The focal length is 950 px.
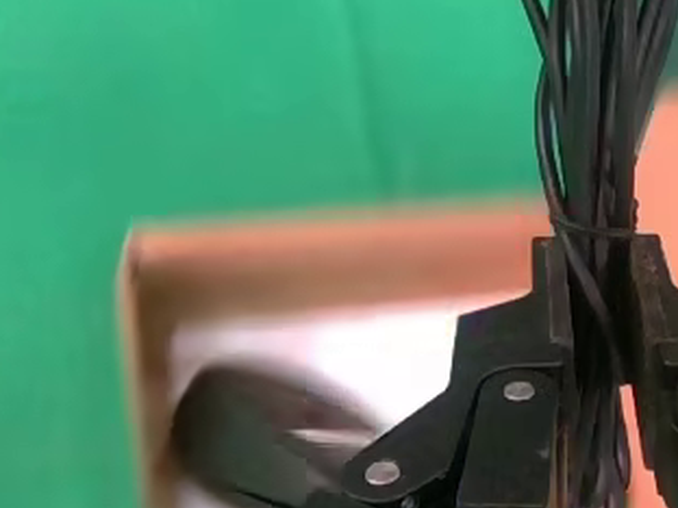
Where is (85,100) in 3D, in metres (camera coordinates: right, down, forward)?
(-0.088, -0.055, 0.366)

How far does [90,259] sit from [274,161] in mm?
76

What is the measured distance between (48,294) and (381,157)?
5.26 inches

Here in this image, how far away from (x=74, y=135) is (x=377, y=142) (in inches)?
4.40

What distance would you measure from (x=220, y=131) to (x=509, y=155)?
12.2 cm

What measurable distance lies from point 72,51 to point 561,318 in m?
0.286

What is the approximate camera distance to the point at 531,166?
412mm

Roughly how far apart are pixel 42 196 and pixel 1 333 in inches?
1.94

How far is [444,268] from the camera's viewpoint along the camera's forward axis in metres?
0.350

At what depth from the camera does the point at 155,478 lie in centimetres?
32.2

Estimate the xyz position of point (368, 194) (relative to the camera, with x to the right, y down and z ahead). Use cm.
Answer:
(1.3, -2.4, 38.5)

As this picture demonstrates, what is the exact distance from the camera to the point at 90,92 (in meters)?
0.367

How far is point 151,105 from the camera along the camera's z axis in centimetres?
37.2

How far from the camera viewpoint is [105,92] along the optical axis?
0.369 m

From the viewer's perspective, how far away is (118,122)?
1.201 feet

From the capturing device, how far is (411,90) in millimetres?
405

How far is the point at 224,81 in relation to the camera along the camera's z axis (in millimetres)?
383

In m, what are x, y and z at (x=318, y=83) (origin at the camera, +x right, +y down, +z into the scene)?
(-0.007, -0.069, 0.395)
